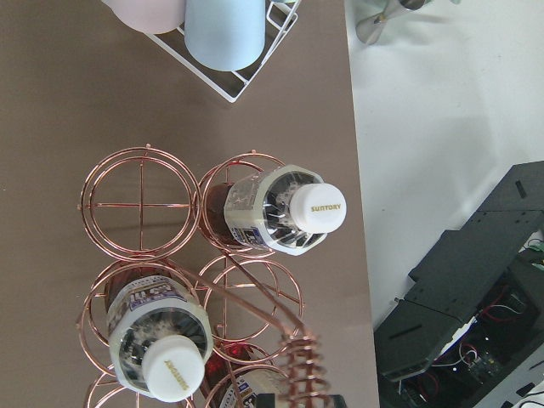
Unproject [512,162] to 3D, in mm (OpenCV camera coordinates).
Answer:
(409, -74, 673)

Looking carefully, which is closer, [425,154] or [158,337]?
[158,337]

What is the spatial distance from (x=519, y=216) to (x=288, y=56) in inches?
15.15

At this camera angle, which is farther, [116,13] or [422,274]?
[422,274]

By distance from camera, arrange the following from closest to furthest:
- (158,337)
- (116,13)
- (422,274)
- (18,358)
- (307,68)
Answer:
(158,337)
(116,13)
(18,358)
(307,68)
(422,274)

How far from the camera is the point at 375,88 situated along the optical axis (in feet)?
2.02

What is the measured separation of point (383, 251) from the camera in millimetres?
607

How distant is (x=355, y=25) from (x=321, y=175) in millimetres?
282

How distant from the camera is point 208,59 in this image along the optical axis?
13.98 inches

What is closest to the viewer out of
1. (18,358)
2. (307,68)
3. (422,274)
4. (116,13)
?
(116,13)

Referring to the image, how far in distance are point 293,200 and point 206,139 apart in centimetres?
23.3

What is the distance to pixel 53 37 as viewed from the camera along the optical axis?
413mm

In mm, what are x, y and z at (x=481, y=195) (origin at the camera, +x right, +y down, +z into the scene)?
(346, -17, 654)

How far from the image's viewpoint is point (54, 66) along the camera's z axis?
1.353 ft

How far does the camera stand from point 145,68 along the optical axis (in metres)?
0.43

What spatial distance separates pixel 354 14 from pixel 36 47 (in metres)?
0.44

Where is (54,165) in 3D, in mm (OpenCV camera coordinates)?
(-226, -43, 410)

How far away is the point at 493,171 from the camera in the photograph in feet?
2.18

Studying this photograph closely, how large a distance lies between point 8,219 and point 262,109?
293 mm

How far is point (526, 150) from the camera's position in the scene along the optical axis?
0.68 metres

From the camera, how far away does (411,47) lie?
0.64m

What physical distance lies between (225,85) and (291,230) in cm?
25.8

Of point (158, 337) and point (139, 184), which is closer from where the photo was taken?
point (158, 337)
